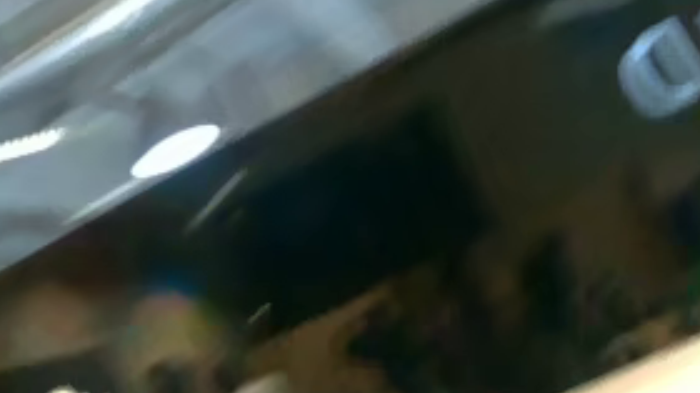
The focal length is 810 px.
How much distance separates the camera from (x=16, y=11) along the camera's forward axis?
169.2cm

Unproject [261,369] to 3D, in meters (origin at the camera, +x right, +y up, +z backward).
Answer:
(-0.115, -0.218, -1.045)

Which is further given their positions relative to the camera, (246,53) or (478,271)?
(246,53)

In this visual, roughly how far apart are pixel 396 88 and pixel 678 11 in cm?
33.0

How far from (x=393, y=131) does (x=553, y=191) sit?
0.673ft

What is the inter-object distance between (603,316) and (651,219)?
0.12m

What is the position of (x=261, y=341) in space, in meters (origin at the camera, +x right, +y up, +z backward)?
(-0.116, -0.184, -1.052)

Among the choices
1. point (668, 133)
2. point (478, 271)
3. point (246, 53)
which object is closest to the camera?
point (668, 133)

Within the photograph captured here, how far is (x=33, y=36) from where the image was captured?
174.9 cm

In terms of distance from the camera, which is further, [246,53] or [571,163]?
[246,53]

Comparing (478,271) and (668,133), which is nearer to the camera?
(668,133)

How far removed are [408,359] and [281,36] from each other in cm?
79.1

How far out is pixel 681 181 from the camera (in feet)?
2.94

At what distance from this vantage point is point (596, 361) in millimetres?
908

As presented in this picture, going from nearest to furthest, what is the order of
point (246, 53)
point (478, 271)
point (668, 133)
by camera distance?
point (668, 133) < point (478, 271) < point (246, 53)

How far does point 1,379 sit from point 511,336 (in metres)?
0.76

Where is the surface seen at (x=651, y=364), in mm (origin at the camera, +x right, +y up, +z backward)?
(304, -169, -870)

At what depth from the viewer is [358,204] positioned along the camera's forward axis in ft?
3.37

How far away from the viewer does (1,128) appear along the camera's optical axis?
5.758ft

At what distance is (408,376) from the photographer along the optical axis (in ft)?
3.20

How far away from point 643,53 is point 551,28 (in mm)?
104

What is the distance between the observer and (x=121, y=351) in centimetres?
113.1

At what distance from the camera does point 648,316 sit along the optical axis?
0.90 m
